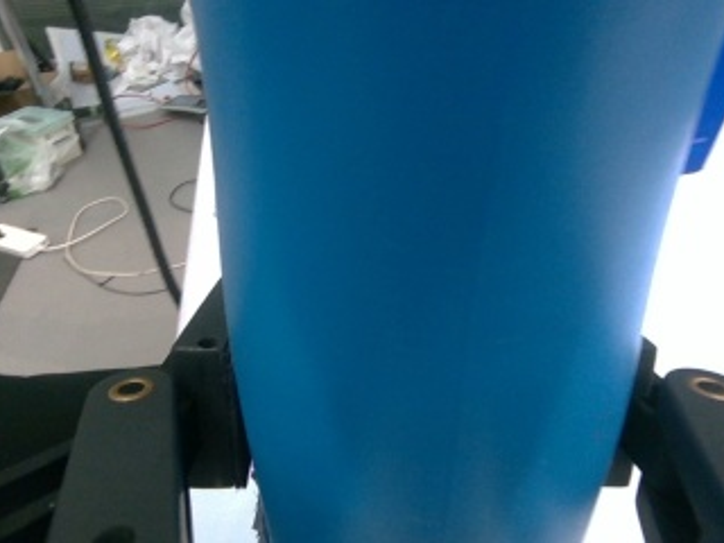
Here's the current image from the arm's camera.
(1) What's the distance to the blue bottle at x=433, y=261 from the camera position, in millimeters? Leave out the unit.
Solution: 47
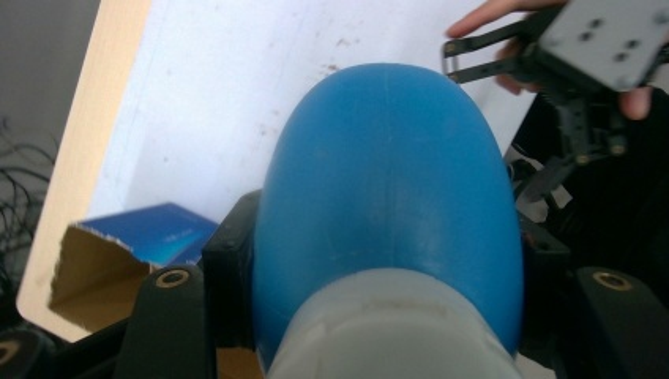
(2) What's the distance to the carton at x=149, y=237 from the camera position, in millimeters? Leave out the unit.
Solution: 344
